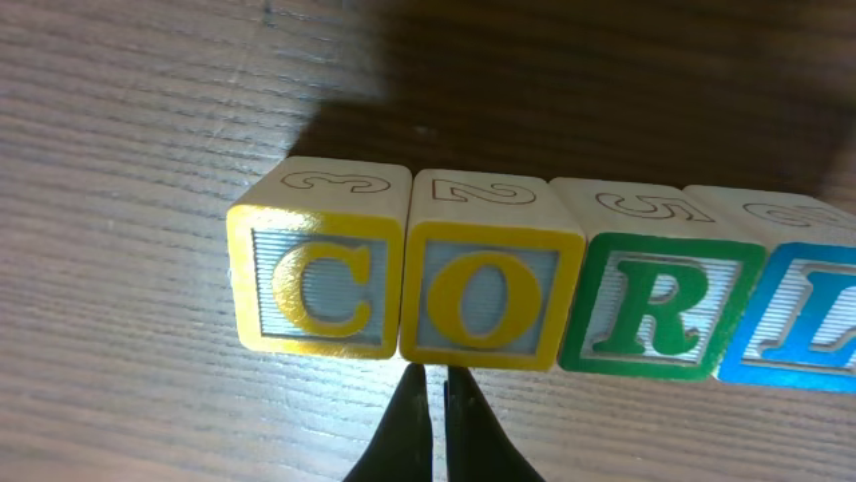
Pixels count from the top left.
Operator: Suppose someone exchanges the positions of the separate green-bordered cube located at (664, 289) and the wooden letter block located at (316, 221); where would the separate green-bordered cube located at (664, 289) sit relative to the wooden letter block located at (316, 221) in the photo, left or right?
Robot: left
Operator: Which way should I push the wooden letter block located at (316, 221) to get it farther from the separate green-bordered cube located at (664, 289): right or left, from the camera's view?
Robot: left
